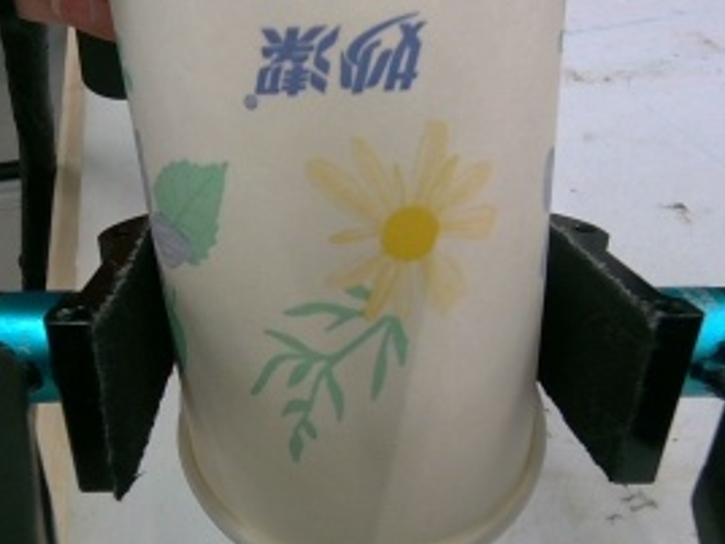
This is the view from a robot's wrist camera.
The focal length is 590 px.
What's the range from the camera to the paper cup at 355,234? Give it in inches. 2.9 inches
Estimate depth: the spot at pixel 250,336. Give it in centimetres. 7.9 centimetres
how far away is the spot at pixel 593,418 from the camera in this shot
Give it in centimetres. 9.1 centimetres
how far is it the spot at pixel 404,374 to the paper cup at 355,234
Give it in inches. 0.8 inches
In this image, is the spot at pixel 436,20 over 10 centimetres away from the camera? nope
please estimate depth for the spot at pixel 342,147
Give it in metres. 0.070 metres
